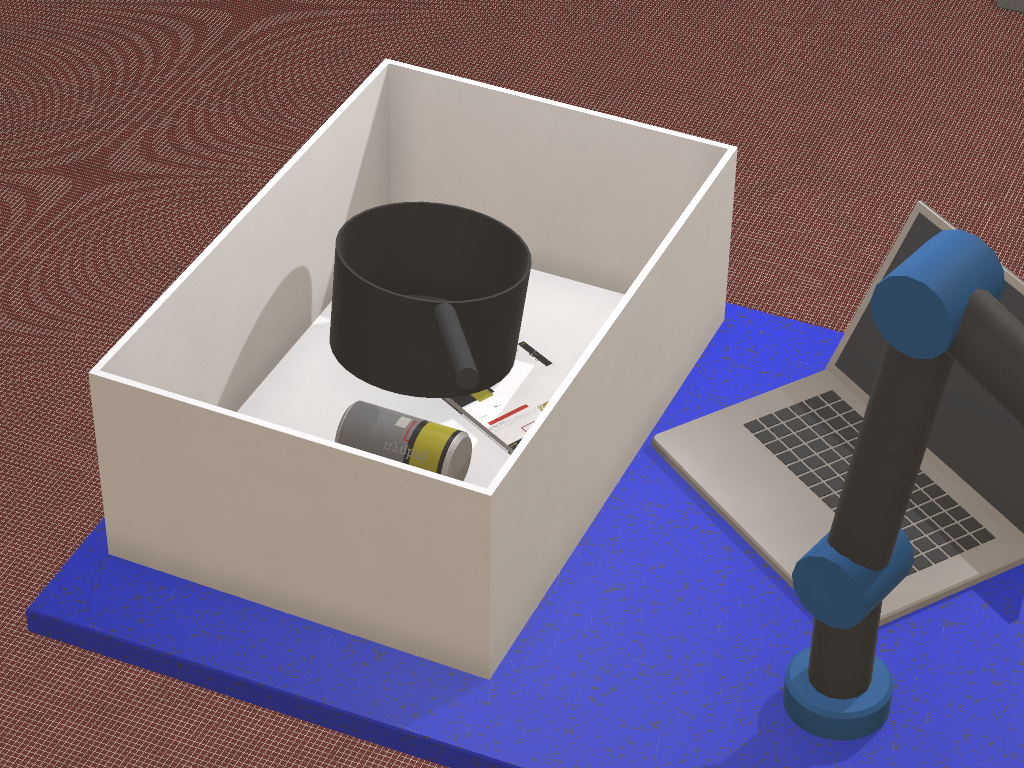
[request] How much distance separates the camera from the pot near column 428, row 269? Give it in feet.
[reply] 9
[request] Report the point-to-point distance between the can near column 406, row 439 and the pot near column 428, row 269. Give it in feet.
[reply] 1
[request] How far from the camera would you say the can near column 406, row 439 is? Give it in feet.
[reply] 8
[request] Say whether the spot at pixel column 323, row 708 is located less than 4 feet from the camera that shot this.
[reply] Nope.
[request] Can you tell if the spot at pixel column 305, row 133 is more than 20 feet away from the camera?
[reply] Nope.
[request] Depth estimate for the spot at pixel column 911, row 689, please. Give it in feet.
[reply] 8
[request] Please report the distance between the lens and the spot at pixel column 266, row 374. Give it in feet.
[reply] 9
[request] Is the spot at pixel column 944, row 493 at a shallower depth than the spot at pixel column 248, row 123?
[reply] Yep.
